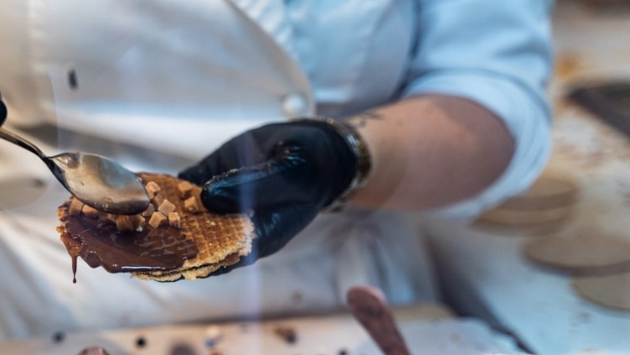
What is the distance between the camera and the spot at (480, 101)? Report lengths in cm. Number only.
85.3
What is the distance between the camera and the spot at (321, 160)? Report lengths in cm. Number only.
71.0
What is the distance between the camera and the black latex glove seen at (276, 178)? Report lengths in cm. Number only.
66.7
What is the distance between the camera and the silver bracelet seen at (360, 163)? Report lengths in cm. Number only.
76.1
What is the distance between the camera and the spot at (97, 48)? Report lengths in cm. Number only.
71.4
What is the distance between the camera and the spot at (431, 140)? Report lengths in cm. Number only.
84.3
